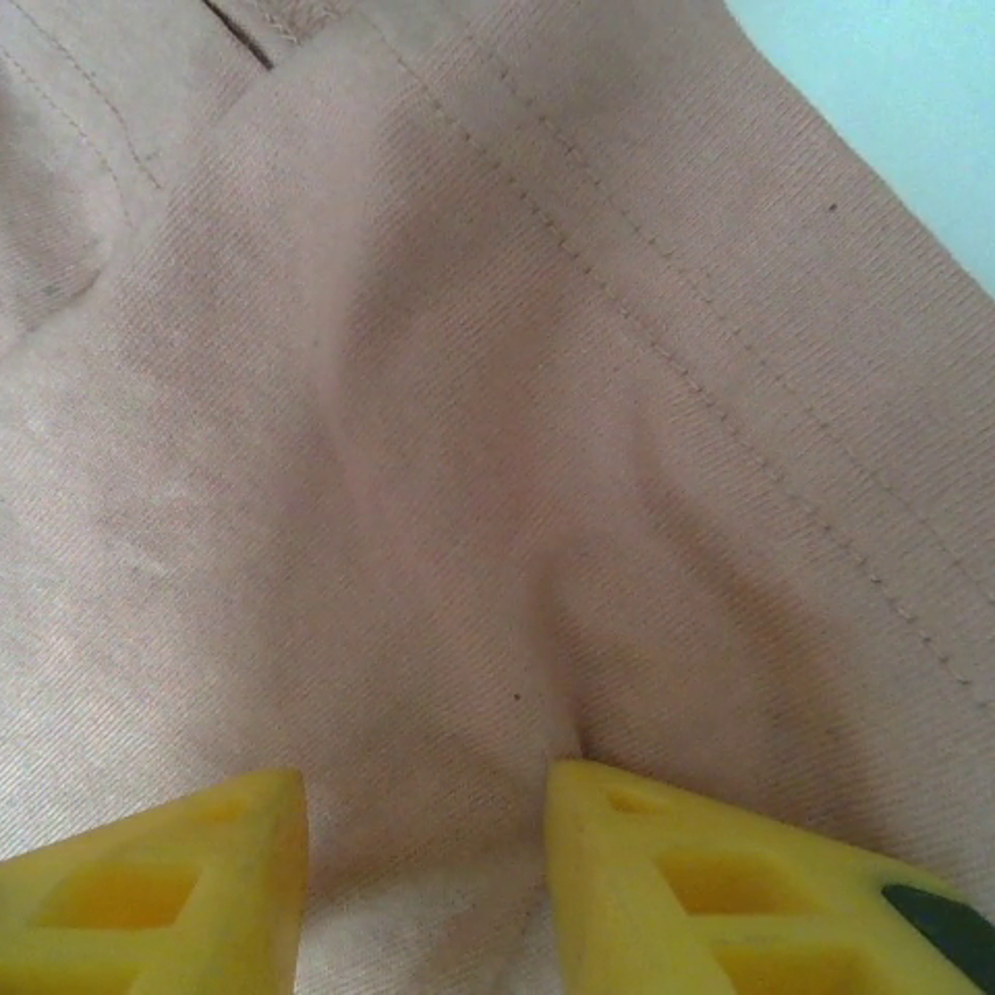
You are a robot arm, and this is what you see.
Query: What's the left-right and up-down distance between where the gripper is pointing and the pink shirt located at <428, 459>?
Result: right by 0.0 centimetres; up by 3.4 centimetres
Query: How much does the wrist need to advance for the fingertips to be even with the pink shirt located at <428, 459>?
Result: around 2.1 centimetres
